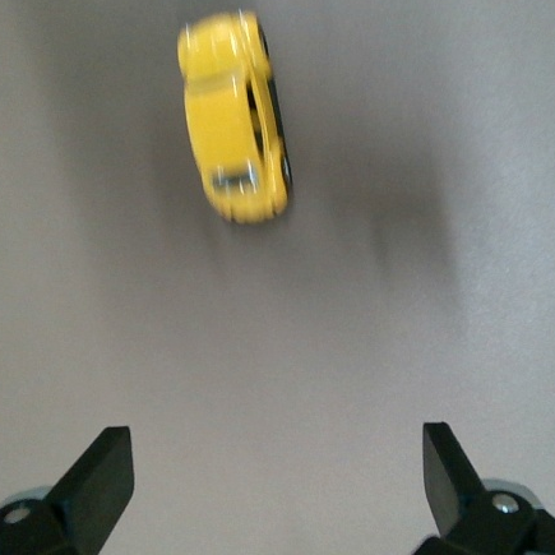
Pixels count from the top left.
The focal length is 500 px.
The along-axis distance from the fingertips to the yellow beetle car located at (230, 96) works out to 83 mm.
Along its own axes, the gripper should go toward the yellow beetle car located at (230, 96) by 27 mm to the left and 124 mm up.
